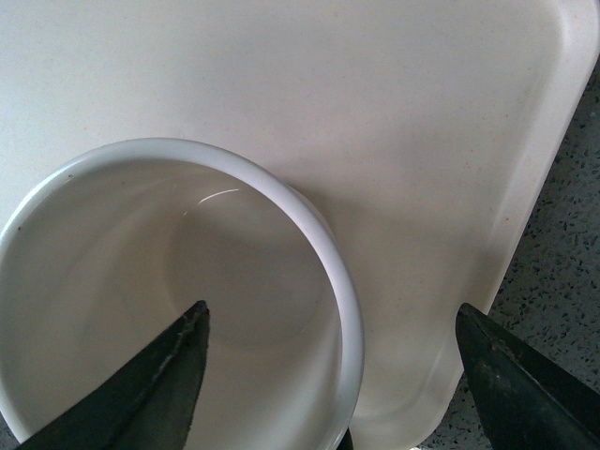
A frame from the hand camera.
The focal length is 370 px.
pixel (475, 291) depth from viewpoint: 0.16 m
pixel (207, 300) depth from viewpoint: 0.17 m
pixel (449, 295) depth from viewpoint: 0.16 m
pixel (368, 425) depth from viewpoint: 0.17 m
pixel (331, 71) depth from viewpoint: 0.16 m
